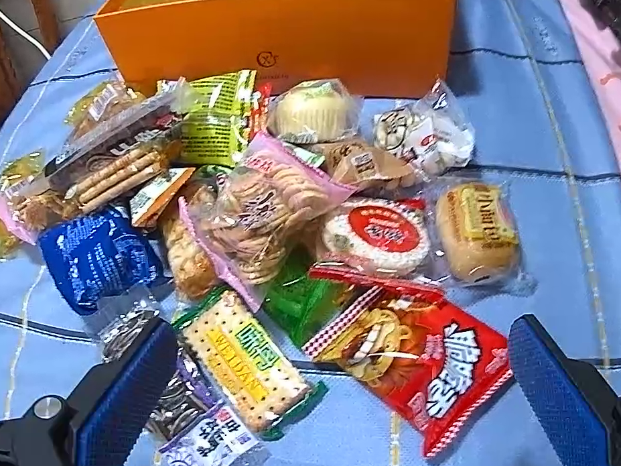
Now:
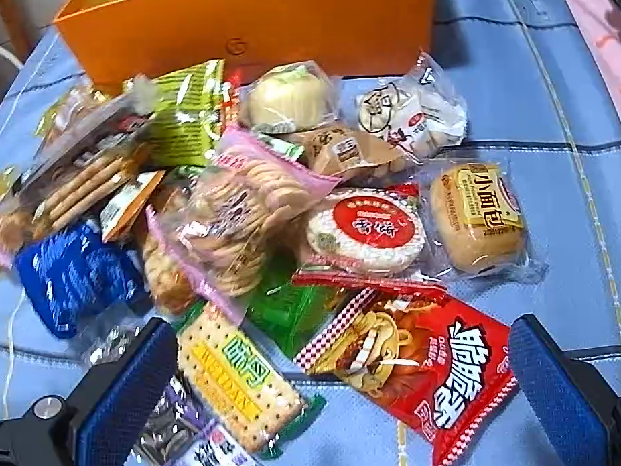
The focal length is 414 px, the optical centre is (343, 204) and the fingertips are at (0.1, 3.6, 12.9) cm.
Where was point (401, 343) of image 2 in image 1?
[402, 338]
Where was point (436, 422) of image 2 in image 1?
[429, 411]
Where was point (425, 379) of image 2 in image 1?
[421, 371]
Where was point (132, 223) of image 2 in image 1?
[160, 212]
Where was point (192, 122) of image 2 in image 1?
[223, 125]
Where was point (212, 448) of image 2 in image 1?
[218, 426]
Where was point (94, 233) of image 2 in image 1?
[123, 218]
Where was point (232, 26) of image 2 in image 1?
[263, 40]
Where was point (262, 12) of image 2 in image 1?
[292, 29]
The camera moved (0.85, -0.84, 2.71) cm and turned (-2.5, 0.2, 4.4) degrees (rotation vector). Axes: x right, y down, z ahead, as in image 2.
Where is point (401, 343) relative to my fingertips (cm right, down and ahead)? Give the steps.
Match in image 1: (402, 338)
Lens distortion: small
With the camera's turn undone = (402, 338) rotated by (2.5, -0.2, -4.4) degrees = (409, 313)
Disparity in y = 313 - 343 = -30 px
Pixels from centre = 313 - 204 = 109 px
Depth = (focal length · move down - pixels from centre · move ahead) / disparity = (414 · (-0.84) - 109 · 2.71) / (-30) = (-347.76 - 295.39) / (-30) = -643.15 / (-30) = 21.4 cm
Right of the camera ≈ 3.1 cm
Down from the camera ≈ 7.5 cm
Offset = (right, down, depth) - fingertips = (3.1, 7.5, 21.4) - (0.1, 3.6, 12.9) = (3.0, 3.9, 8.5) cm
Is that point where the fingertips would close? no
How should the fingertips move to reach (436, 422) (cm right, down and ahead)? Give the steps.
Match in image 1: (429, 411)
Lens distortion: too large to triangulate
Depth ≈ 19.1 cm
Right of the camera ≈ 4.8 cm
Down from the camera ≈ 11.4 cm
Offset = (right, down, depth) - fingertips = (4.8, 11.4, 19.1) - (0.1, 3.6, 12.9) = (4.7, 7.8, 6.2) cm
Is that point where the fingertips would close? no
